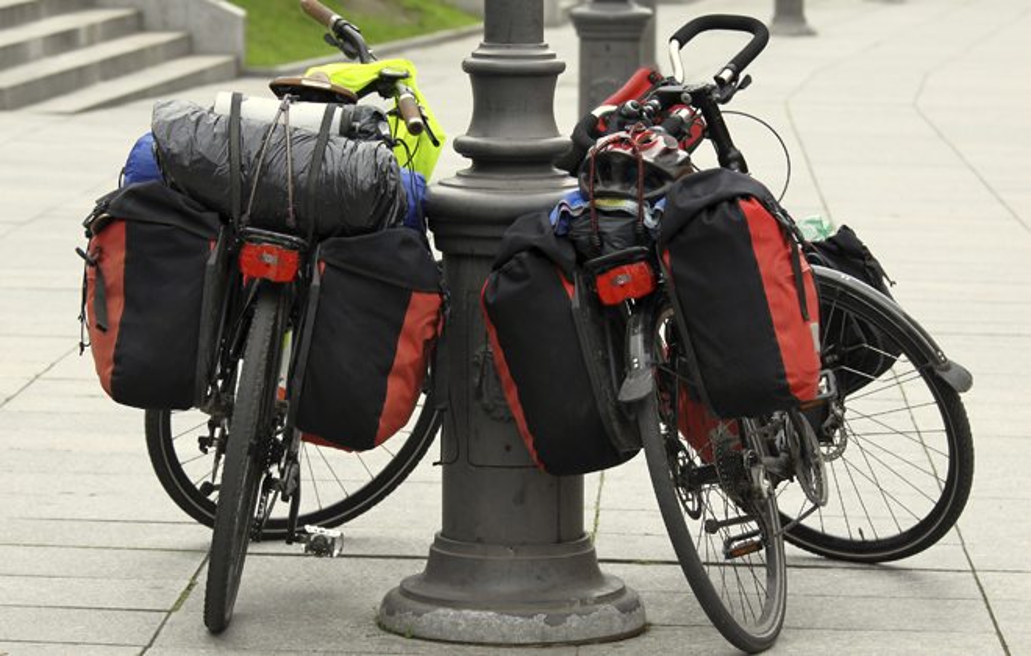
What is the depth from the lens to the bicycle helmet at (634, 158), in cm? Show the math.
Opposite edges: (580, 189), (688, 153)
Physical span across the line of sight ≈ 25.3 cm
Span in pixels = sqrt((688 - 580)^2 + (189 - 153)^2) = 114 px
Focal length ≈ 4250 px
Distance = focal length * physical span / span in pixels = 4250 * 25.3 / 114 = 943.2 cm
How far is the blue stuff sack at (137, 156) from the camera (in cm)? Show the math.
Opposite edges: (146, 132), (146, 182)
Physical span across the line of sight ≈ 11.6 cm
Span in pixels = 182 - 132 = 50 px
Distance = focal length * physical span / span in pixels = 4250 * 11.6 / 50 = 986.0 cm
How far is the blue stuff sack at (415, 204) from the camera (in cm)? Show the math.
Opposite edges: (412, 171), (416, 230)
Physical span across the line of sight ≈ 13.8 cm
Span in pixels = sqrt((416 - 412)^2 + (230 - 171)^2) = 59 px
Distance = focal length * physical span / span in pixels = 4250 * 13.8 / 59 = 994.1 cm
